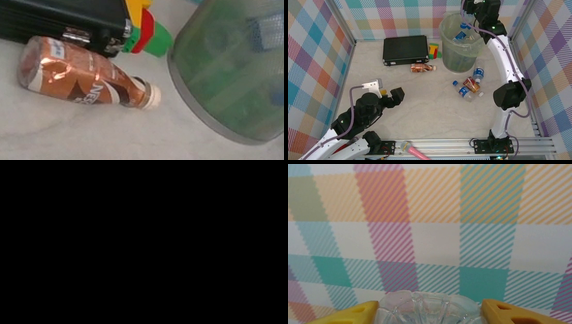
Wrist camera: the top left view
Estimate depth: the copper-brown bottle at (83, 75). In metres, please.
It's 0.406 metres away.
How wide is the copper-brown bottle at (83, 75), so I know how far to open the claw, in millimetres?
Around 54 millimetres across.
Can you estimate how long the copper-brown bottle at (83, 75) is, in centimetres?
16.6 centimetres or so.
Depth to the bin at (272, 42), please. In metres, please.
Roughly 0.442 metres.
